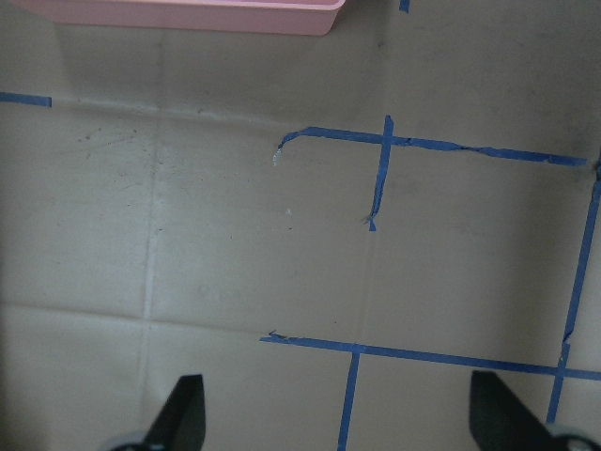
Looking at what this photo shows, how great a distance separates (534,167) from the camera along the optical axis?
1.549 ft

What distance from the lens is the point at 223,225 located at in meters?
0.485

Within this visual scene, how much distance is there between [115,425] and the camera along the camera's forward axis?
1.701 feet

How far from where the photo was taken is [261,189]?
1.574 feet

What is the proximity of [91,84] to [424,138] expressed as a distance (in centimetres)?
36.4

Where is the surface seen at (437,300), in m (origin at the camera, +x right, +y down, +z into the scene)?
(0.153, 0.083, 0.493)

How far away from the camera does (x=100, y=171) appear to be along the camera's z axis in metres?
0.479

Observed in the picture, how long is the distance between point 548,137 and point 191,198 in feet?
1.292

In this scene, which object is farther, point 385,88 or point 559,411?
point 559,411

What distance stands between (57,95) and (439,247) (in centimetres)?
44.8

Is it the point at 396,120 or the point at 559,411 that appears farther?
the point at 559,411

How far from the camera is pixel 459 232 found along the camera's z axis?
1.583 ft

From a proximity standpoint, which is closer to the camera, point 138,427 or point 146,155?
point 146,155

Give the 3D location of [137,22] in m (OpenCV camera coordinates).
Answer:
(-0.163, -0.204, 0.433)

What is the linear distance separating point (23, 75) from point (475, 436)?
536 millimetres

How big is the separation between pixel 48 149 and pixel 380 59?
1.225 feet

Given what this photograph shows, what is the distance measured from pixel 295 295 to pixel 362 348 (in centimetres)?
9.8

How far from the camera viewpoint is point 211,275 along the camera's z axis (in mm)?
493

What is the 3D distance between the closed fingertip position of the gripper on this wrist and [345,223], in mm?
331

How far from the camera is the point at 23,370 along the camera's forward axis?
51.0 centimetres

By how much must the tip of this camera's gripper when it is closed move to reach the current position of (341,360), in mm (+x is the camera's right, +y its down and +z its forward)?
(34, 96, 343)

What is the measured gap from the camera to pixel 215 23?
16.55 inches

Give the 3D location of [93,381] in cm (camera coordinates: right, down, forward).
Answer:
(-24.5, 18.1, 51.1)

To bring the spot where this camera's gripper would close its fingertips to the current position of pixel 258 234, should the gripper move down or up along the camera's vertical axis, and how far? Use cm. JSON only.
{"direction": "up", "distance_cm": 5.0}

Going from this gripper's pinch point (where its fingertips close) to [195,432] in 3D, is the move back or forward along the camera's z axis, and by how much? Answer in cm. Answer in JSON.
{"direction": "back", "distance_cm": 2.6}
